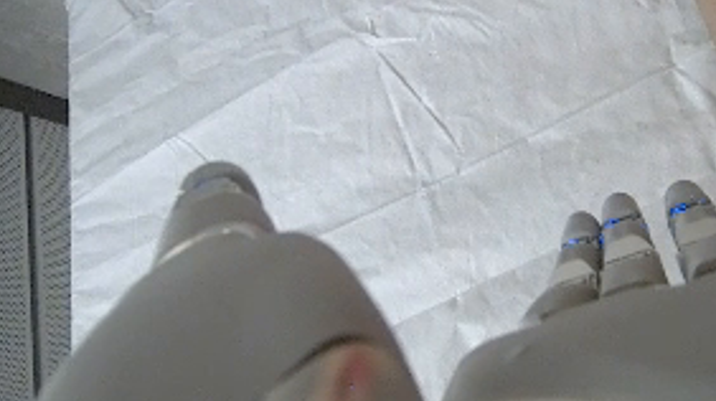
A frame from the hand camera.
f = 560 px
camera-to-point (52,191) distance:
1.740 metres.
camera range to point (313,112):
0.694 metres.
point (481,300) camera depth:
0.560 metres.
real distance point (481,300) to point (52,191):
1.500 metres.
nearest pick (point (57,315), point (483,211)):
Point (483,211).
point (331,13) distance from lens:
0.702 metres.
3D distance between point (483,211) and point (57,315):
1.376 metres.
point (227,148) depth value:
0.748 metres.
